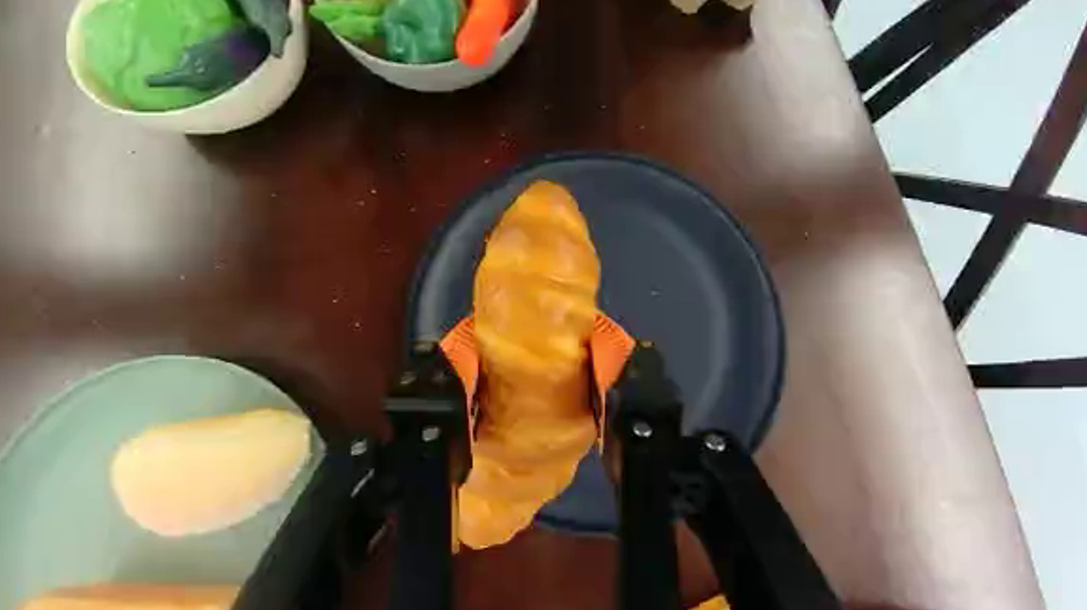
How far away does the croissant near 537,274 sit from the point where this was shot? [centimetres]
16.3 cm
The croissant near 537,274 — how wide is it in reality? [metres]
0.038 m
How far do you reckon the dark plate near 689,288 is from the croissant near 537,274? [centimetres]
19.5 cm
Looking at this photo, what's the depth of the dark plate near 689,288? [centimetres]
32.3 cm
